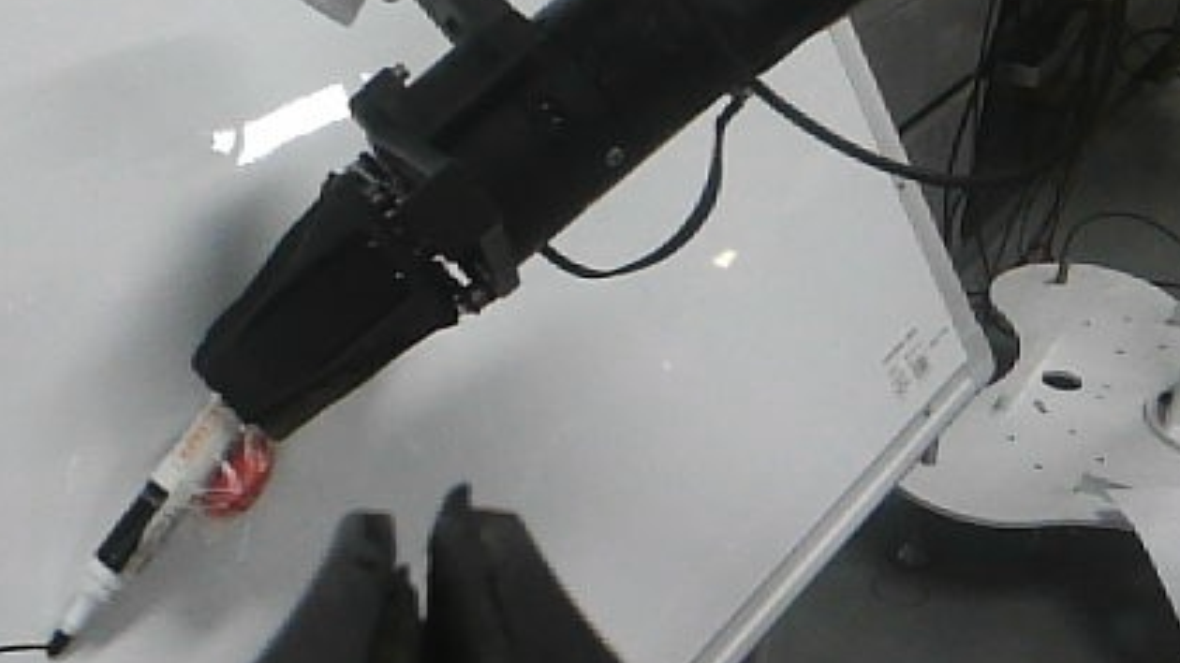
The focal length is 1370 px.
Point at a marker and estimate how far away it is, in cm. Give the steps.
Pixel: (189, 464)
Endpoints: (48, 652), (228, 411)
Size in the image = √((228 - 48)² + (652 - 411)²) = 301 px
True size ≈ 8.7 cm
Distance from the camera = focal length · true size / size in the image = 1370 · 8.7 / 301 = 39.6 cm
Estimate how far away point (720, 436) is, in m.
0.625
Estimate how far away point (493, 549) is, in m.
0.114
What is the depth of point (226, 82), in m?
0.486
